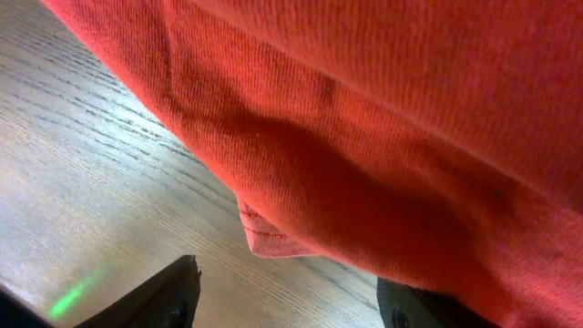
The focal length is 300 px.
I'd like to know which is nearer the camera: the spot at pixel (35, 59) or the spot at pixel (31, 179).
The spot at pixel (35, 59) is nearer.

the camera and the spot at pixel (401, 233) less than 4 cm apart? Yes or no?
no

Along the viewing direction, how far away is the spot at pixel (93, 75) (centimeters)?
About 11 cm.

